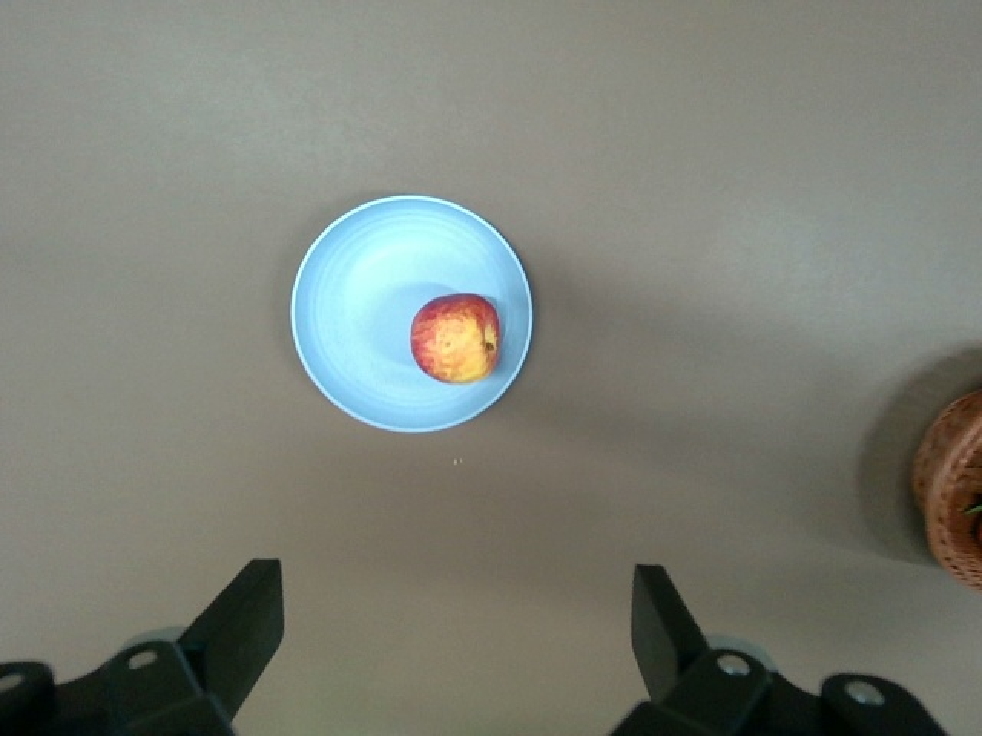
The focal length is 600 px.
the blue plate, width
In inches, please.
Roughly 8 inches

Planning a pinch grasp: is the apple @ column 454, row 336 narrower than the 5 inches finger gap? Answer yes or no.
Yes

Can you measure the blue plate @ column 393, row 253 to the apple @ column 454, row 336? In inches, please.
Roughly 4 inches

